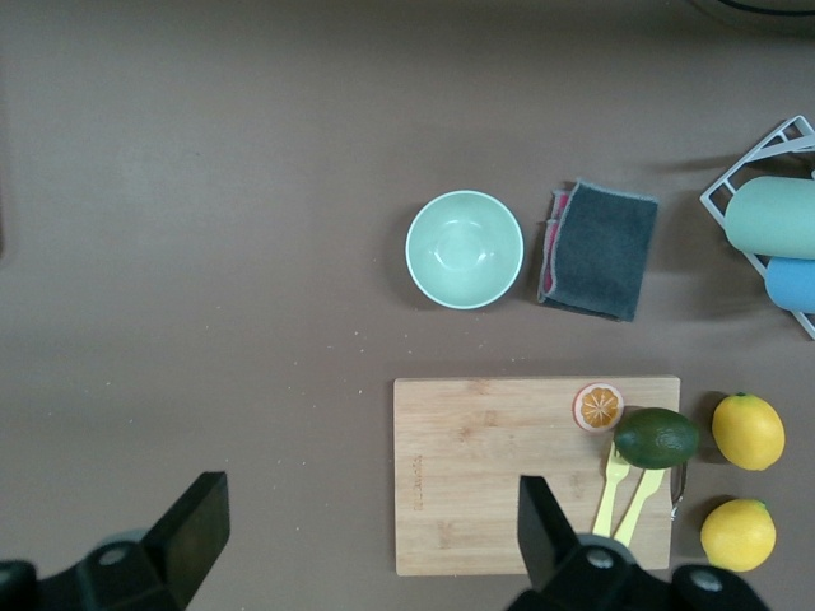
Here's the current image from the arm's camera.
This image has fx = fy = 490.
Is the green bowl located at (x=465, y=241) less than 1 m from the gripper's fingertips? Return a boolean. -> true
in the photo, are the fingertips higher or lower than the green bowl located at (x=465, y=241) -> lower
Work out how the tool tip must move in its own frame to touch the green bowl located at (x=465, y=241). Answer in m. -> 0.075 m right, 0.088 m up, 0.389 m forward
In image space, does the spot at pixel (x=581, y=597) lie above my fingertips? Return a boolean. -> false
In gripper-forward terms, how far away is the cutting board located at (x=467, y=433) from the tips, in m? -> 0.389 m
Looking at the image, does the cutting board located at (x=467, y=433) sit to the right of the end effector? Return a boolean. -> true
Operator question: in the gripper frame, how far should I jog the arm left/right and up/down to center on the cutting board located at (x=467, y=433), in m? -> 0.080 m right, 0.131 m down
